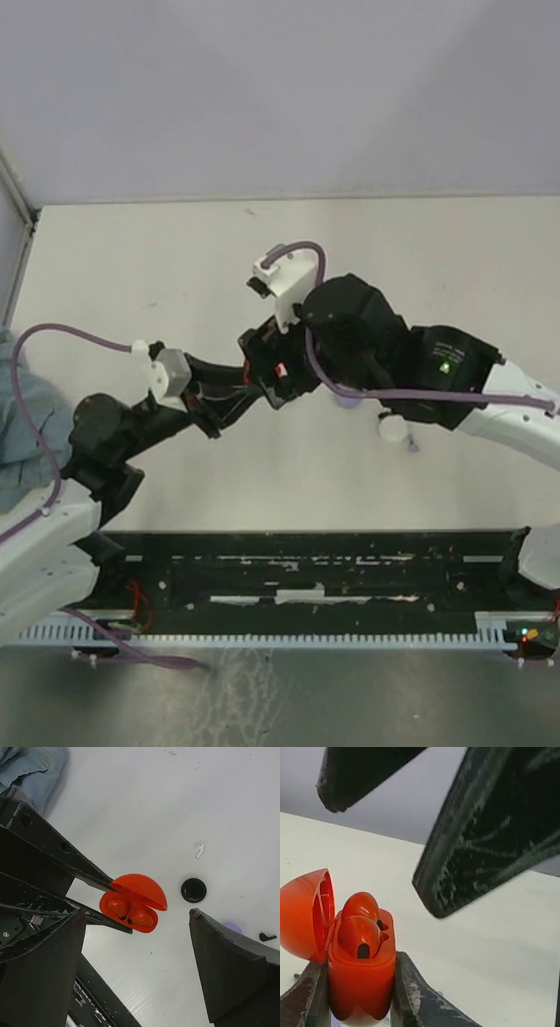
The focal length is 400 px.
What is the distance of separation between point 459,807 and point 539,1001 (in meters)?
0.448

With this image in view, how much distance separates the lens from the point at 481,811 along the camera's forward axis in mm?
83

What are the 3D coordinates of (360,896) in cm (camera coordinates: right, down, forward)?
(-2.0, 0.3, 13.5)

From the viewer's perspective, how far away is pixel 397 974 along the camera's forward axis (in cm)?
11.8

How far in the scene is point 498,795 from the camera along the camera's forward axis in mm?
83

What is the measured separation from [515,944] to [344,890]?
10.64 inches

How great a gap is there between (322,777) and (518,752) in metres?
0.082

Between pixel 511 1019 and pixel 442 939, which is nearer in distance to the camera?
pixel 511 1019

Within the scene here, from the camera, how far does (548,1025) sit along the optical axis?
0.456 metres

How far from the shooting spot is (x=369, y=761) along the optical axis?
0.146 metres

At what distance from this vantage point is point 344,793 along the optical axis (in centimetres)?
14.7

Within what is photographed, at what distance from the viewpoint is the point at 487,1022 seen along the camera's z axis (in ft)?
1.467

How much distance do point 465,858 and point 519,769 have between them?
0.067 ft

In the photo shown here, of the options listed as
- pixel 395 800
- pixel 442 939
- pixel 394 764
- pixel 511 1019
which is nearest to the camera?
pixel 394 764

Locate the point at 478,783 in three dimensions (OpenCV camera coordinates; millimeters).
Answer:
(11, -20, 81)

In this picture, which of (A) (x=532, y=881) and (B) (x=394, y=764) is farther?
(A) (x=532, y=881)

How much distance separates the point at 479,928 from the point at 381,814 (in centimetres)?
38.8

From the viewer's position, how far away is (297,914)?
0.110 meters

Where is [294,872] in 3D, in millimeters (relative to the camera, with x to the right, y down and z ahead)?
(-212, -25, 658)

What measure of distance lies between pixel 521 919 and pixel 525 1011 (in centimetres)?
18.2

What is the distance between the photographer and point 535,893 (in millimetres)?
687

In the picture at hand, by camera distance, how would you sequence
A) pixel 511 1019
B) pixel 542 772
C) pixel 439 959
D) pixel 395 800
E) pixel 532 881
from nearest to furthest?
pixel 542 772 → pixel 511 1019 → pixel 439 959 → pixel 532 881 → pixel 395 800

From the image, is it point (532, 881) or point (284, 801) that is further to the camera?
point (284, 801)
